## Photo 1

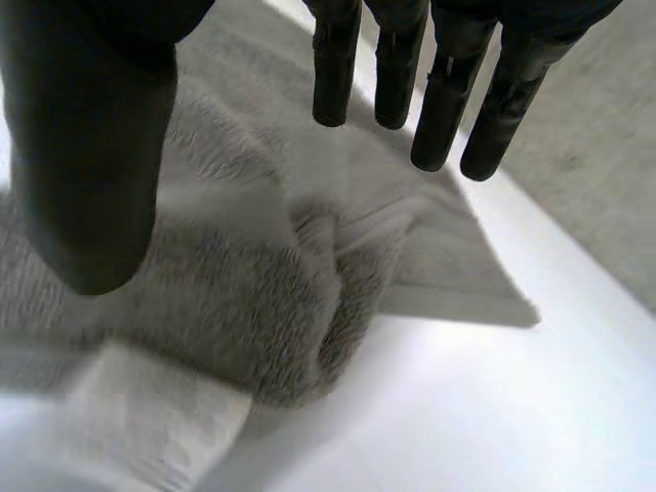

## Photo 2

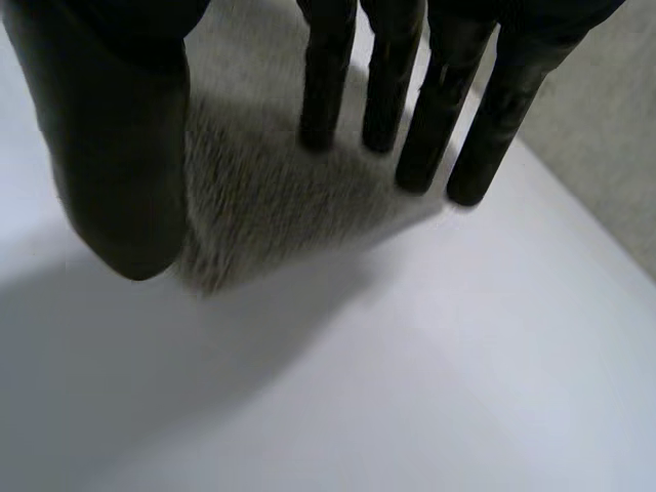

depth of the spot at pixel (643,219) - 583 millimetres
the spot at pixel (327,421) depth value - 150 millimetres
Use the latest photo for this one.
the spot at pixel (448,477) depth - 166 millimetres
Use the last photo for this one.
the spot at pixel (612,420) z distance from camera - 262 millimetres
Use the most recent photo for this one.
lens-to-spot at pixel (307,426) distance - 146 millimetres
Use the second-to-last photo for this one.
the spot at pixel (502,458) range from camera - 205 millimetres
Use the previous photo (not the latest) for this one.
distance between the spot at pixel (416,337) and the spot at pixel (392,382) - 42 millimetres
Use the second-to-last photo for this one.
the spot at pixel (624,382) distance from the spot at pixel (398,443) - 280 millimetres
